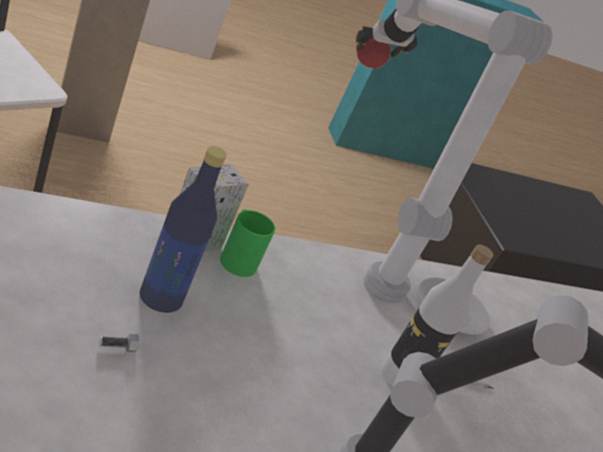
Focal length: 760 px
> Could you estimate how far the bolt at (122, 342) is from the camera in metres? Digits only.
1.1
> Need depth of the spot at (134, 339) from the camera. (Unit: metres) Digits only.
1.2
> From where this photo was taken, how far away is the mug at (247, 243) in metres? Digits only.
1.4
